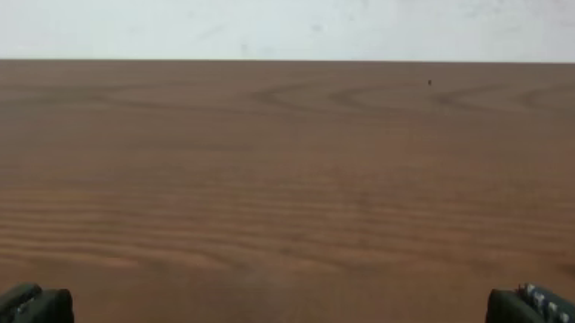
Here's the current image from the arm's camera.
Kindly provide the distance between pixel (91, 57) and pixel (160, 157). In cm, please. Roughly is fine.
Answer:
approximately 27 centimeters
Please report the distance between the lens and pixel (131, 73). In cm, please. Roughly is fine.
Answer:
approximately 59 centimeters
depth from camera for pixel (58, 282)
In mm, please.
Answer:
approximately 319 millimeters
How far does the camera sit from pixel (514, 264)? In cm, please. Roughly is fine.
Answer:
approximately 33 centimeters
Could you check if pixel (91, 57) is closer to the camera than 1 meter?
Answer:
yes
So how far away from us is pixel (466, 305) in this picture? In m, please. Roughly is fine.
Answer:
approximately 0.30 meters
